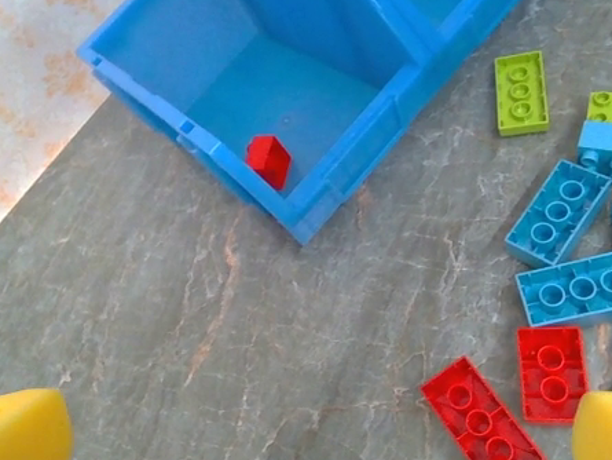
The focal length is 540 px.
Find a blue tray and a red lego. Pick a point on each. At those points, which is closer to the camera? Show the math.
Blue tray: at (311, 30), depth ≈ 44.1 cm
Red lego: at (466, 405), depth ≈ 28.5 cm
Compare the depths: 28.5 < 44.1
Closer: red lego
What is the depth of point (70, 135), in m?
0.589
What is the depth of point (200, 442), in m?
0.358
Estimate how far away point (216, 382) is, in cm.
37.4
